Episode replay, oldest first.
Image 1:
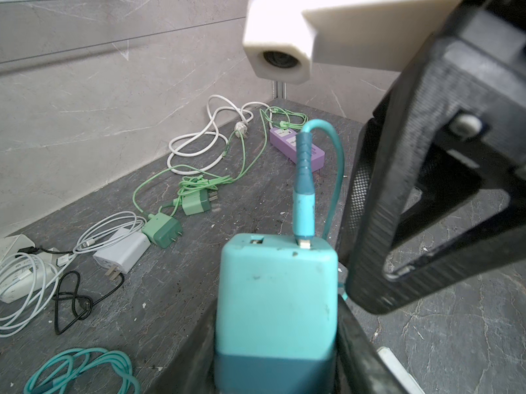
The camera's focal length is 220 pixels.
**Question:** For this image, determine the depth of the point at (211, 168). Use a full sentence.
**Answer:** The camera is separated from the point at (211, 168) by 503 mm.

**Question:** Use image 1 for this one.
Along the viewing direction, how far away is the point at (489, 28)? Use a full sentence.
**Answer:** Judging by eye, the point at (489, 28) is 53 mm from the camera.

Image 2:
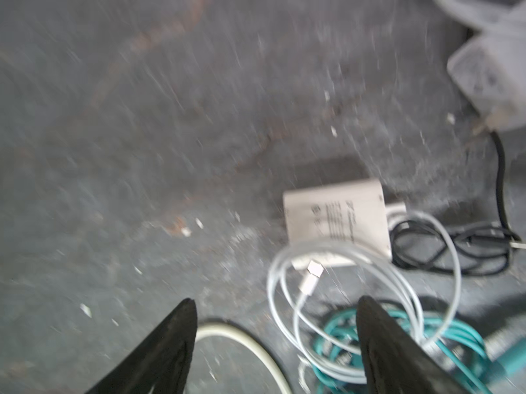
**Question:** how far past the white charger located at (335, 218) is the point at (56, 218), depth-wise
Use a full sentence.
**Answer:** Subtracting the depth of the white charger located at (335, 218) from that of the point at (56, 218) gives 94 mm.

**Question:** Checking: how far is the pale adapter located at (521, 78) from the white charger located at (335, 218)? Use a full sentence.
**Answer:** The distance separating the pale adapter located at (521, 78) and the white charger located at (335, 218) is roughly 111 mm.

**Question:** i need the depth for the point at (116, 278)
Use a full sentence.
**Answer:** The depth at the point at (116, 278) is 212 mm.

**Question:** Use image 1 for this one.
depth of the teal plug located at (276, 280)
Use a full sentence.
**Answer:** The camera's distance to the teal plug located at (276, 280) comes out to 74 mm.

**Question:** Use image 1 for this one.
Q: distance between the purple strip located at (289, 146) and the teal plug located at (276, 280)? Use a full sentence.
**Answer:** In the real scene, the purple strip located at (289, 146) and the teal plug located at (276, 280) are separated by 437 mm, point to point.

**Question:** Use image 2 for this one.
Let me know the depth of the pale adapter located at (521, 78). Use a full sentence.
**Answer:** The camera sees the pale adapter located at (521, 78) at a depth of 97 mm.

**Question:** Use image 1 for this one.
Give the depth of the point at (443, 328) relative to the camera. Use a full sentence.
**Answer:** Judging by eye, the point at (443, 328) is 252 mm from the camera.

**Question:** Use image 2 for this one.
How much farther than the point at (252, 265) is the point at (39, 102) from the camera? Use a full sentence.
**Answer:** Behind the point at (252, 265), at a greater camera distance, sits the point at (39, 102), by 50 mm.

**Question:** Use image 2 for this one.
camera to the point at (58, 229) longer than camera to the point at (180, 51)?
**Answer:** yes

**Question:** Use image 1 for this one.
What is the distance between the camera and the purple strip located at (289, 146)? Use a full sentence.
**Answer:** The camera is separated from the purple strip located at (289, 146) by 487 mm.

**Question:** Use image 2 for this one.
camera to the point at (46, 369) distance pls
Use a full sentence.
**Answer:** The point at (46, 369) lies at roughly 242 mm from the camera.

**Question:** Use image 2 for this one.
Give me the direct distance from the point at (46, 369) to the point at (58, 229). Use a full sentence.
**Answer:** Taking depth into account, the point at (46, 369) and the point at (58, 229) are 133 mm apart.

